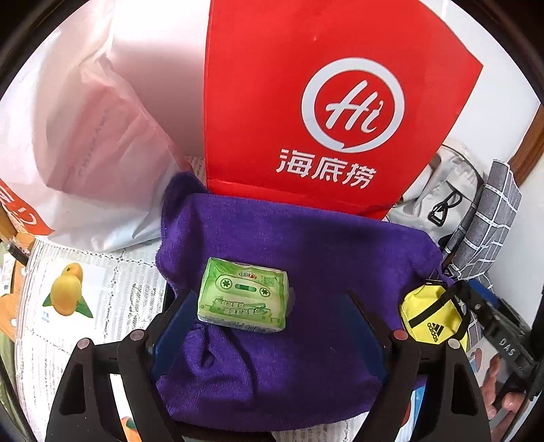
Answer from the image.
A point further along the ray from the yellow pouch past the green tissue pack lies on which side of the green tissue pack, right or left?
Answer:
left
Consider two statements: the yellow pouch is to the right of the green tissue pack, and the yellow pouch is to the left of the green tissue pack. Which statement fails, the second claim or the first claim?
Answer:
the second claim
